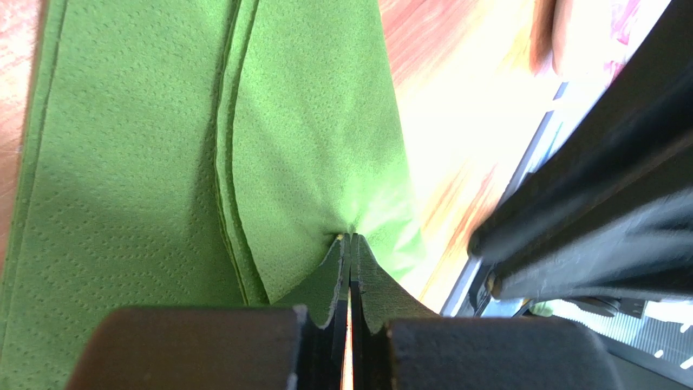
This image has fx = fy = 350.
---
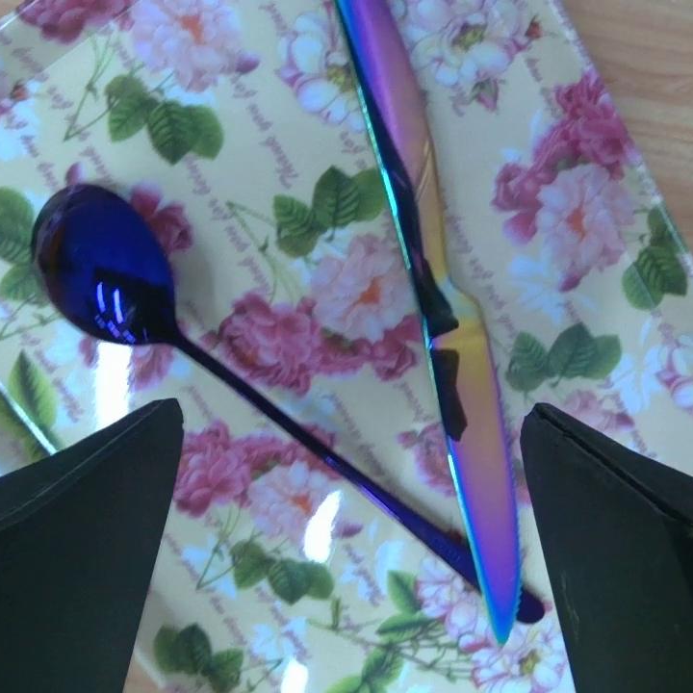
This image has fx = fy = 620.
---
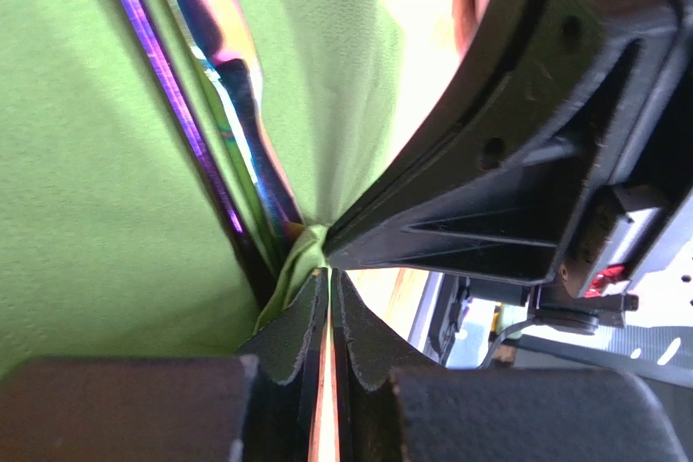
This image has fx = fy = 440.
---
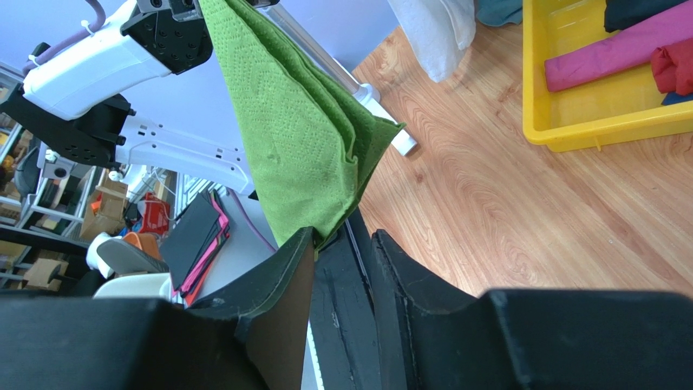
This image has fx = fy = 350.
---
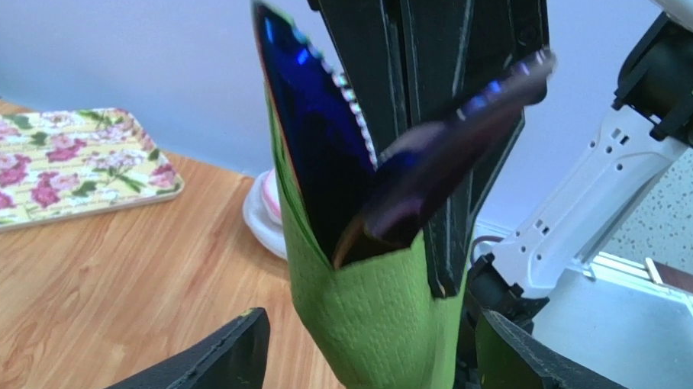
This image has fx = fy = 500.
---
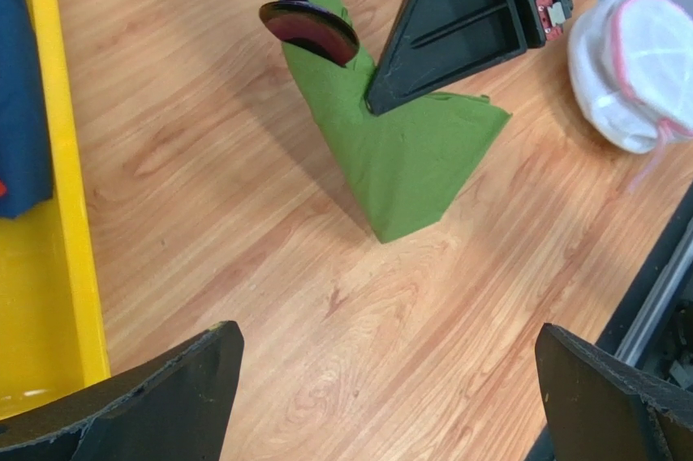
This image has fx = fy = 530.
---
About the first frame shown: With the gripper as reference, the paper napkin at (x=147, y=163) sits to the left.
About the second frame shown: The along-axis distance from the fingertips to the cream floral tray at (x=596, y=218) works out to 0.067 meters.
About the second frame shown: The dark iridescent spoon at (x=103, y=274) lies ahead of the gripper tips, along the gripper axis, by 0.044 meters.
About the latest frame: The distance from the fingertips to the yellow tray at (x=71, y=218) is 0.205 meters.
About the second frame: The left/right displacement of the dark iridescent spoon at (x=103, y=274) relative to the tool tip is 0.069 meters left.
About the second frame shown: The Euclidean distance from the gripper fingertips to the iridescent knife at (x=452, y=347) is 0.050 meters.
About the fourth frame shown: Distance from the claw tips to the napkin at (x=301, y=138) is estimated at 0.043 meters.
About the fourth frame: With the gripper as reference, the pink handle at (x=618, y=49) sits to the right.
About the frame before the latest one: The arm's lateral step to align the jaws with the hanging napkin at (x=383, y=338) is 0.003 meters right.
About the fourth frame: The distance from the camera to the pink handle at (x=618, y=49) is 0.378 meters.
